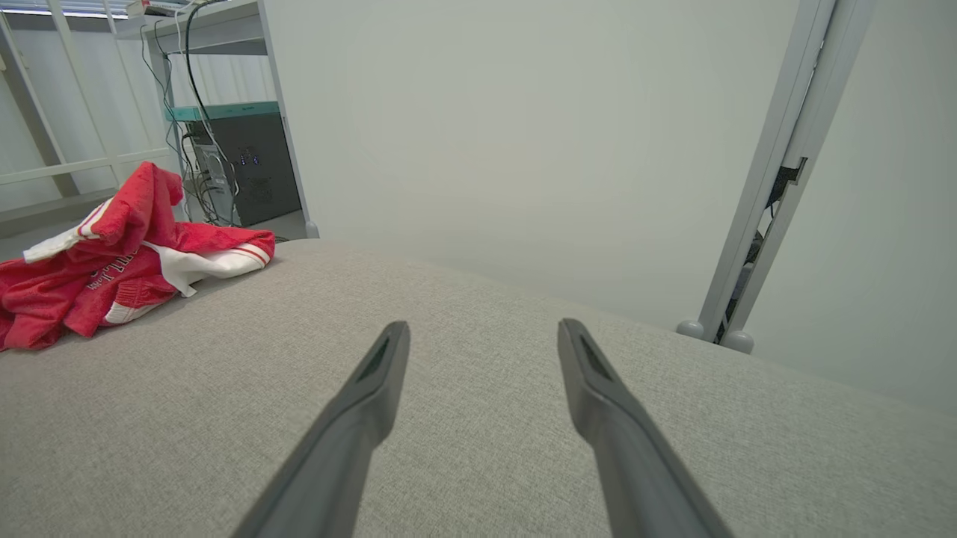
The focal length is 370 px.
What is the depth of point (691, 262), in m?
0.532
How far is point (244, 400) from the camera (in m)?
0.249
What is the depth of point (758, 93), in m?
0.420
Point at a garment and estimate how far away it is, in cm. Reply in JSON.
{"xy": [111, 277], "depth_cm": 33.2}
